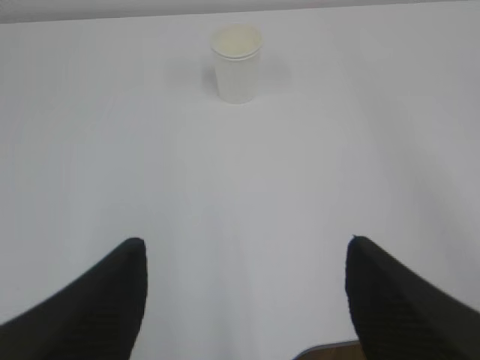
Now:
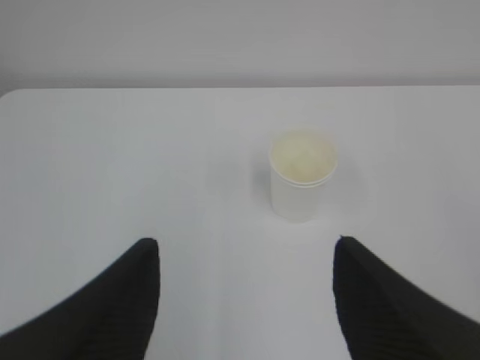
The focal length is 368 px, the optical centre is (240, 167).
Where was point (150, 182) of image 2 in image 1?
[119, 83]
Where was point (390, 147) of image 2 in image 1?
[309, 48]
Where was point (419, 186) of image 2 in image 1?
[330, 71]
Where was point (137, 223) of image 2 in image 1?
[112, 109]
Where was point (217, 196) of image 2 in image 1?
[175, 89]
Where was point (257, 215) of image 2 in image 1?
[207, 99]
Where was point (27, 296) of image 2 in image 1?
[30, 160]
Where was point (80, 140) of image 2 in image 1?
[56, 58]
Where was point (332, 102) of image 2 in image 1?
[265, 20]
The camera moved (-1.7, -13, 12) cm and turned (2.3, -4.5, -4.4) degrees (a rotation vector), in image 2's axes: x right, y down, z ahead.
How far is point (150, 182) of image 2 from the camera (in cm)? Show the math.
In image 1: (119, 83)
Lens distortion: small
With the camera's turn undone = (119, 83) rotated by (-2.3, 4.5, 4.4) degrees = (157, 92)
Parallax in y = 92 - 182 = -90 px
Pixels from centre = 92 - 167 = -75 px
Depth = (focal length × move down - pixels from centre × move ahead) / parallax = (368 × (-13) - (-75) × 12) / (-90) = (-4784 - (-900)) / (-90) = -3884 / (-90) = 43.2 cm
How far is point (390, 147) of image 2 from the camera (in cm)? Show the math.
In image 1: (309, 48)
Lens distortion: small
With the camera's turn undone = (309, 48) rotated by (-2.3, 4.5, 4.4) degrees = (347, 69)
Parallax in y = 69 - 147 = -78 px
Pixels from centre = 69 - 167 = -98 px
Depth = (focal length × move down - pixels from centre × move ahead) / parallax = (368 × (-13) - (-98) × 12) / (-78) = (-4784 - (-1176)) / (-78) = -3608 / (-78) = 46.3 cm
